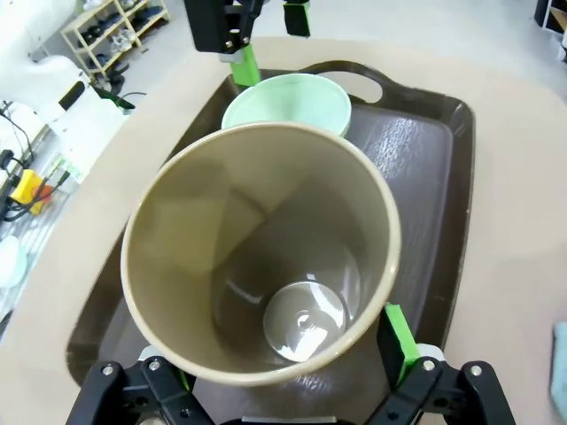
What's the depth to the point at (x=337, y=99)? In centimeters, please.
27.8

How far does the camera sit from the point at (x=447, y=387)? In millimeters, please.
89

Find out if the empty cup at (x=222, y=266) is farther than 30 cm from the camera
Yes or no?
No

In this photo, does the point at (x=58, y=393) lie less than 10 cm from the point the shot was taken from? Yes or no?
No

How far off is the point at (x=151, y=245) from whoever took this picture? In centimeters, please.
11.9

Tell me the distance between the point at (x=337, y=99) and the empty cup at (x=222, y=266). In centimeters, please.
19.3

